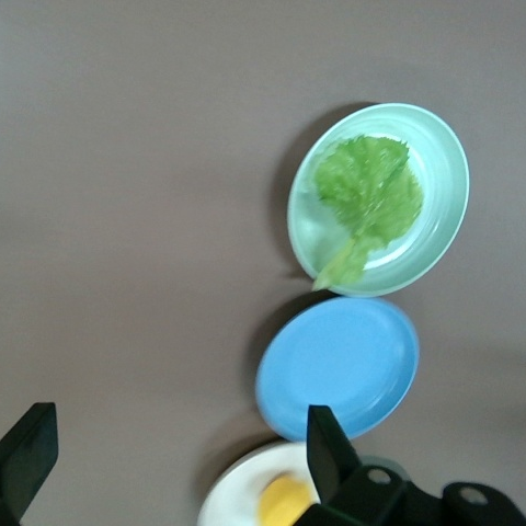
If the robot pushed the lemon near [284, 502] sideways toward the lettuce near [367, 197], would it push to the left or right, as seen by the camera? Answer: right
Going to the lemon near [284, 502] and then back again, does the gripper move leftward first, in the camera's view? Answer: no
